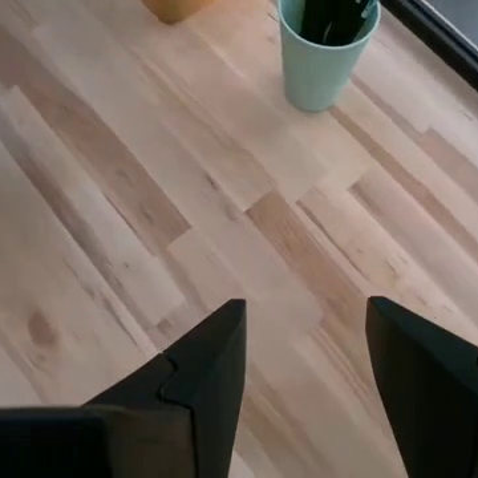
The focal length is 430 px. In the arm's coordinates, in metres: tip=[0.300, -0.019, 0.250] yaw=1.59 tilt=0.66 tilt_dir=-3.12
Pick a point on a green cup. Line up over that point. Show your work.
Green cup: at (319, 65)
Where the gripper would land: (285, 355)
Offset right in the image: about 0.028 m
Offset up in the image: about 0.226 m
Image right, in the arm's axes = (cos(yaw), sin(yaw)) = (cos(1.59), sin(1.59)) = (-0.019, 1.000)
Image up, in the arm's axes = (-sin(yaw), cos(yaw)) = (-1.000, -0.019)
Move = offset right * image right + offset up * image up = 0.028 * (-0.019, 1.000) + 0.226 * (-1.000, -0.019) = (-0.227, 0.024) m
Target = tip + move = (0.300, -0.019) + (-0.227, 0.024) = (0.073, 0.005) m
Length of the move = sqrt((-0.227)^2 + 0.024^2) = 0.228 m
Lined up before moving (within 0.02 m)? 0.228 >= 0.02, so no
